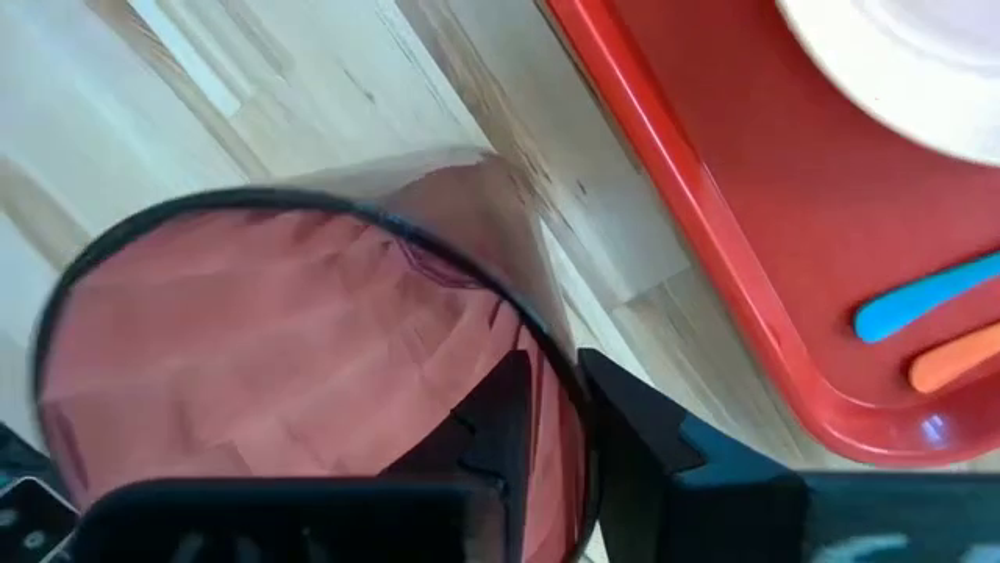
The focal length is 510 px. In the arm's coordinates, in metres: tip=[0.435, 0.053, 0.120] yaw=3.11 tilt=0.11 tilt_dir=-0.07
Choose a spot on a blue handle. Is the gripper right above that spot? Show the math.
Blue handle: at (897, 307)
Where the gripper would land: (565, 228)
Offset right in the picture ≈ 0.151 m
Offset up in the picture ≈ -0.033 m
Picture right, in the arm's axes = (cos(yaw), sin(yaw)) = (cos(3.11), sin(3.11)) = (-1.000, 0.032)
Picture up, in the arm's axes = (-sin(yaw), cos(yaw)) = (-0.032, -1.000)
Move = offset right × picture right + offset up × picture up = 0.151 × (-1.000, 0.032) + (-0.033) × (-0.032, -1.000) = (-0.150, 0.038) m
Goal = tip + move = (0.435, 0.053) + (-0.150, 0.038) = (0.285, 0.091) m
Distance to move = √((-0.150)² + 0.038²) = 0.155 m
Lined up (within 0.02 m)? 0.155 ≥ 0.02, so no
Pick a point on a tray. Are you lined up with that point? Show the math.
Tray: at (824, 210)
Where the gripper would land: (565, 228)
Offset right in the picture ≈ 0.110 m
Offset up in the picture ≈ 0.010 m
Picture right, in the arm's axes = (cos(yaw), sin(yaw)) = (cos(3.11), sin(3.11)) = (-1.000, 0.032)
Picture up, in the arm's axes = (-sin(yaw), cos(yaw)) = (-0.032, -1.000)
Move = offset right × picture right + offset up × picture up = 0.110 × (-1.000, 0.032) + 0.010 × (-0.032, -1.000) = (-0.110, -0.006) m
Goal = tip + move = (0.435, 0.053) + (-0.110, -0.006) = (0.325, 0.047) m
Distance to move = √((-0.110)² + (-0.006)²) = 0.110 m
Lined up (within 0.02 m)? 0.110 ≥ 0.02, so no
